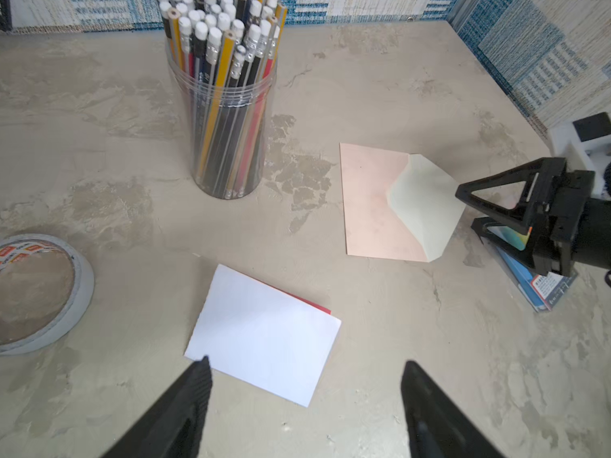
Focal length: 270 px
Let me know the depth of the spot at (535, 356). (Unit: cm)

33.7 centimeters

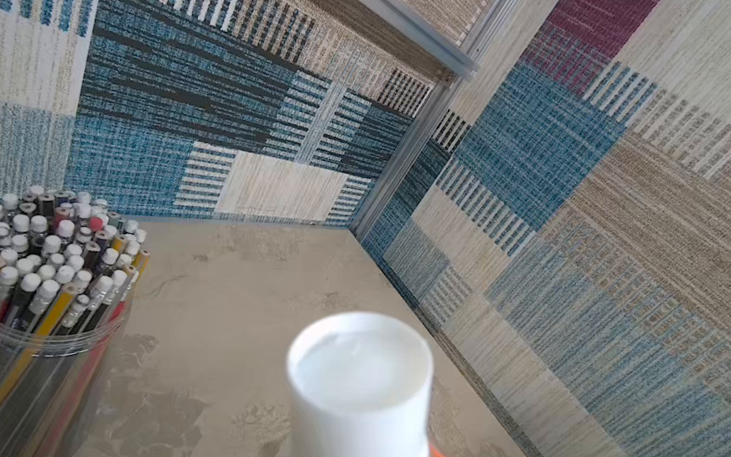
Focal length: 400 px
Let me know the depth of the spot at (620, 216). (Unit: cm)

60.8 centimeters

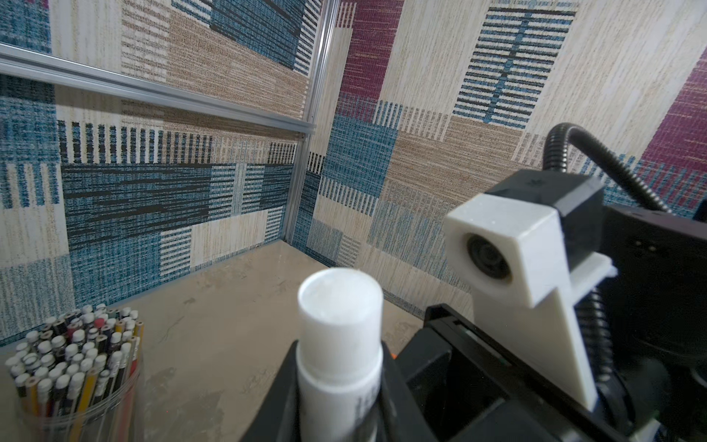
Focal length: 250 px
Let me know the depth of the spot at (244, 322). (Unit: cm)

51.5 centimeters

